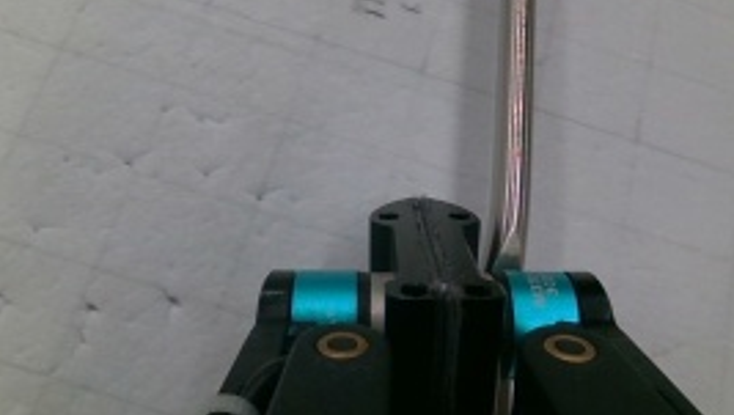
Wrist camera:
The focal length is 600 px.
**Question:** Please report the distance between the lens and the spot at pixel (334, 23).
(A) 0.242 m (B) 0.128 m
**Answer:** (B)

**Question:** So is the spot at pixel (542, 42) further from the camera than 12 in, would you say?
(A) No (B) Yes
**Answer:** (A)

